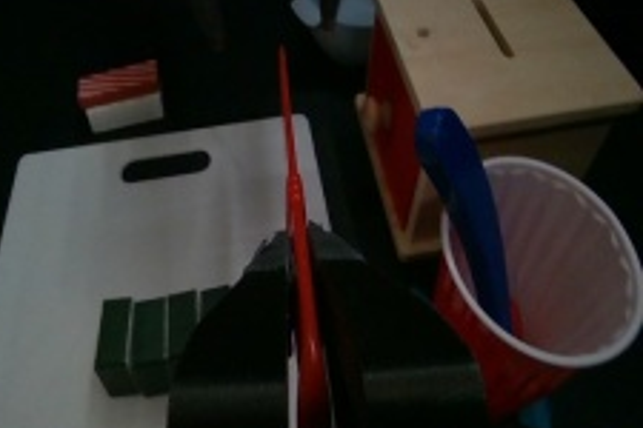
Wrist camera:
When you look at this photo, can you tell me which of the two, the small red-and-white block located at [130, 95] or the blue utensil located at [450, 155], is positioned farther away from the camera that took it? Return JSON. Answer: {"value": "small red-and-white block"}
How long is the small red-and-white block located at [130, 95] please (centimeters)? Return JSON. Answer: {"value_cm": 6.7}
